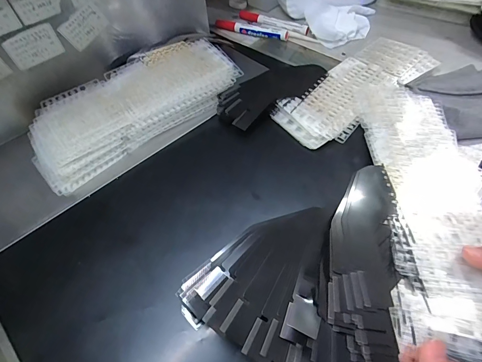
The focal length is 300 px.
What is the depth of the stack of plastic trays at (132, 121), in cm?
41.8
